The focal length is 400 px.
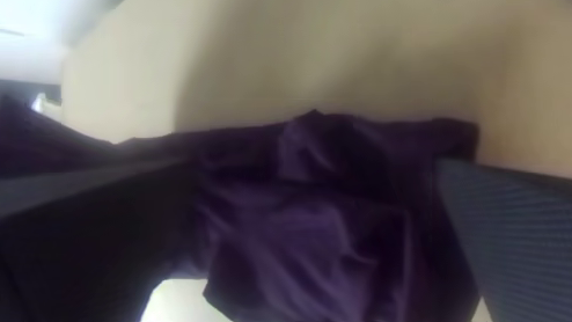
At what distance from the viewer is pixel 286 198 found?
0.29 m

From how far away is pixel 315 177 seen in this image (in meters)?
0.28

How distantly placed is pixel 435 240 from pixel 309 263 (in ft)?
0.34

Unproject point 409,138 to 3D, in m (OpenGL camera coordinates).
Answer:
(0.068, 0.011, -0.214)

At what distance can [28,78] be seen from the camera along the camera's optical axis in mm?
1442

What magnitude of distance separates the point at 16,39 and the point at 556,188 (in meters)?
1.39

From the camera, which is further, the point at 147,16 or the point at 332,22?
the point at 147,16

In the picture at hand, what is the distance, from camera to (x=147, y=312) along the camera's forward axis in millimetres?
543

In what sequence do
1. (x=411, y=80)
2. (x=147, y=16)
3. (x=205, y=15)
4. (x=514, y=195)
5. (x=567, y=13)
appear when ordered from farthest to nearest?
(x=147, y=16) > (x=205, y=15) > (x=411, y=80) > (x=567, y=13) > (x=514, y=195)

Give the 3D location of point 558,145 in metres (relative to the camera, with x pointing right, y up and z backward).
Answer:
(0.161, 0.001, -0.199)

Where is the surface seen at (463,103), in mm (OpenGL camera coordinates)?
(114, 33, -237)

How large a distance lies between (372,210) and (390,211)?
1.0 centimetres

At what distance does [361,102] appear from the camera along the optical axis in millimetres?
287

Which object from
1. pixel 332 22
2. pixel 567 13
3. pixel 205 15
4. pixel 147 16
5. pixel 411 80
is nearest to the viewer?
pixel 567 13

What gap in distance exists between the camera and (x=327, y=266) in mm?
259

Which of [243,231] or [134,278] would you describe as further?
[243,231]

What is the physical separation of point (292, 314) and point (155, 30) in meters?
0.37

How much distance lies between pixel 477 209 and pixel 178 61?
1.347 ft

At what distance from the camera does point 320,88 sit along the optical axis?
310mm

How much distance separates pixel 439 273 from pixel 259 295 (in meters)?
0.18

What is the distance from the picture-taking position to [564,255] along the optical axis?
0.178ft

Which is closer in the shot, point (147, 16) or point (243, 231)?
point (243, 231)

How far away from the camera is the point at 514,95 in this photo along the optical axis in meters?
0.21
